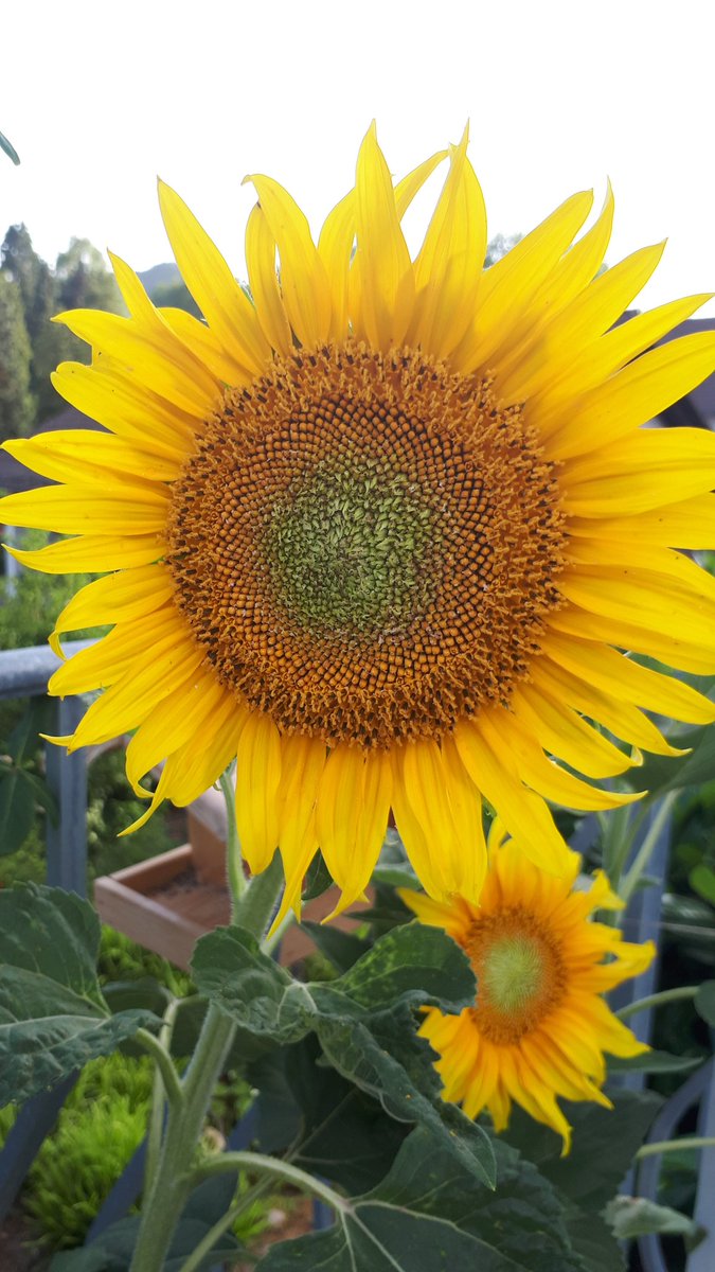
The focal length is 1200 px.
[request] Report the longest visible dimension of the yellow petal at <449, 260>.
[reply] I make the yellow petal at <449, 260> about 8.1 centimeters.
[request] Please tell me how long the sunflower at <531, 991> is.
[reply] I make the sunflower at <531, 991> about 17.8 centimeters.
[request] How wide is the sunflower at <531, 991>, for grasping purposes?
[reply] Around 11.6 centimeters, I'd say.
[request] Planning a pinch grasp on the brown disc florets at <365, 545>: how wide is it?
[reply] 15.2 centimeters wide.
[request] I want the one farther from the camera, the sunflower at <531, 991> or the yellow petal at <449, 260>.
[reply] It's the sunflower.
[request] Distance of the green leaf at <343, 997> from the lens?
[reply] It's 48.2 centimeters away.
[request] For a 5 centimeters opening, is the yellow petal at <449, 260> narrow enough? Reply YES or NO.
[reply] YES.
